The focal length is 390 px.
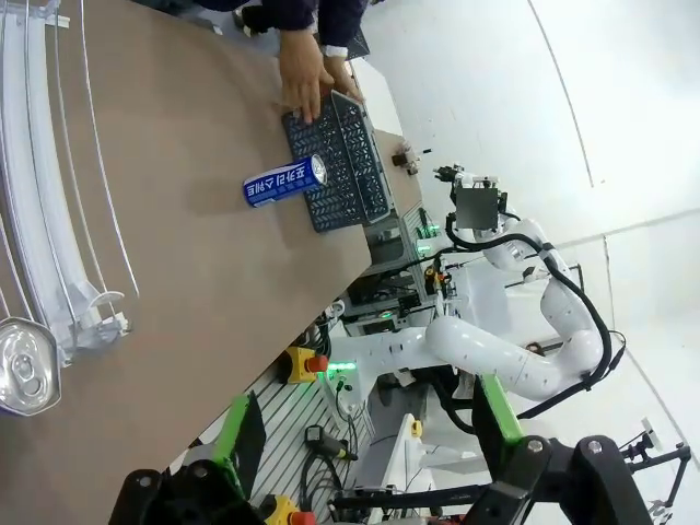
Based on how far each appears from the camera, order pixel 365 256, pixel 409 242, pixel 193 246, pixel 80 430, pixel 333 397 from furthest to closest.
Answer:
pixel 409 242 → pixel 365 256 → pixel 333 397 → pixel 193 246 → pixel 80 430

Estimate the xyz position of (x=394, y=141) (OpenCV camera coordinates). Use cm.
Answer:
(28.0, -109.6, 291.6)

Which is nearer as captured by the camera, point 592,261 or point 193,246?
point 193,246

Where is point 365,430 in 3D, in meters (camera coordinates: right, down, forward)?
(0.025, 0.474, 1.215)

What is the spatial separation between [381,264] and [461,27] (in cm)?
312.9

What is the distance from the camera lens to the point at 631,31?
122.32 inches

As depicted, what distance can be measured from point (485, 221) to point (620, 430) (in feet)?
9.695

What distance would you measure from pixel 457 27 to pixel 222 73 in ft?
14.309

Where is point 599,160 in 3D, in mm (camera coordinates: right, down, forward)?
(2685, -1367, 3683)

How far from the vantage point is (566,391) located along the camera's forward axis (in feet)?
2.662

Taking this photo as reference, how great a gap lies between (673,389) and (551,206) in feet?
7.811

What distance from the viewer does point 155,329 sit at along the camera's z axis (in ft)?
1.333

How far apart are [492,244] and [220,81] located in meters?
0.799

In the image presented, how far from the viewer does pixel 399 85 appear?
166.93 inches

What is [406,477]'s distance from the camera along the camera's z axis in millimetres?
1141

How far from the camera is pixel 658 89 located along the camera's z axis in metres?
3.181

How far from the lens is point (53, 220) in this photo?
29.3 centimetres

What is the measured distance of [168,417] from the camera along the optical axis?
392 mm

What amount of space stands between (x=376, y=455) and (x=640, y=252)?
4168 millimetres

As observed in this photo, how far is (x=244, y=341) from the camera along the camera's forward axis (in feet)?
1.825

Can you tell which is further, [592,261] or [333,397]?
[592,261]

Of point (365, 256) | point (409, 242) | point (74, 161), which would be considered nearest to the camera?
point (74, 161)

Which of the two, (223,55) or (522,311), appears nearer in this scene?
(223,55)
